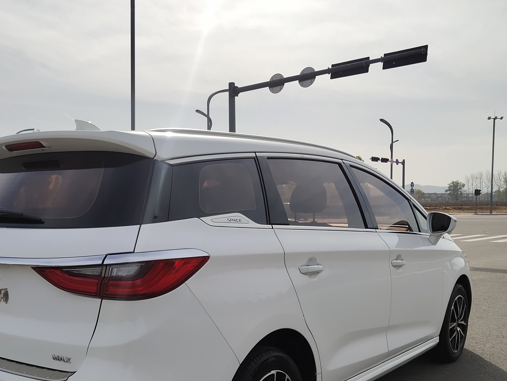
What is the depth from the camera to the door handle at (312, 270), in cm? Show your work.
Opposite edges: (299, 270), (323, 268)
True size parallel to the image plane ≈ 11.6 cm
Size in the image = sqrt((323 - 299)^2 + (270 - 268)^2) = 24 px
Focal length ≈ 550 px
Distance = focal length * true size / size in the image = 550 * 11.6 / 24 = 265.8 cm
